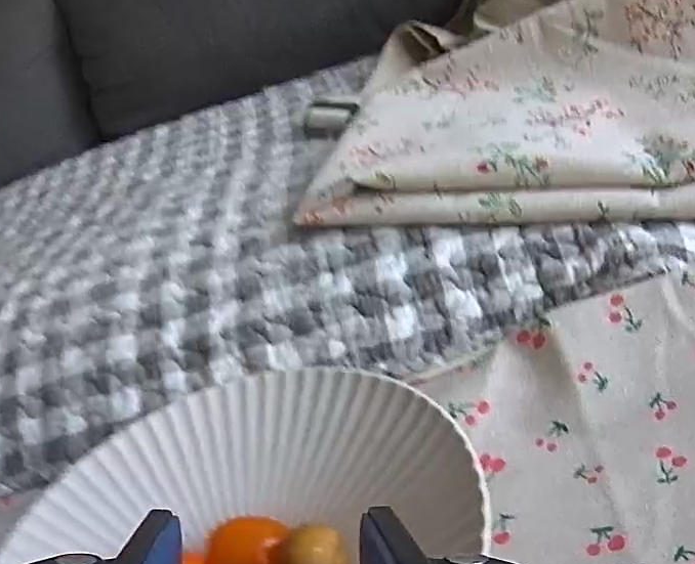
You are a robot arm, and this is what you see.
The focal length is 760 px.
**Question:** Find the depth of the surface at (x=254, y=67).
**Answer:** About 802 mm.

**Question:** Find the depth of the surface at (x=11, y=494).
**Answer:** About 400 mm.

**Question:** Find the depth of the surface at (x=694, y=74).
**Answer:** About 420 mm.

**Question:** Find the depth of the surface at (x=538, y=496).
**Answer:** About 284 mm.

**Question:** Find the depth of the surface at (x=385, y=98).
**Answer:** About 544 mm.

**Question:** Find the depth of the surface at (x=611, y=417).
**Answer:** About 303 mm.

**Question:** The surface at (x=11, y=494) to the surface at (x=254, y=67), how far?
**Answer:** About 545 mm.

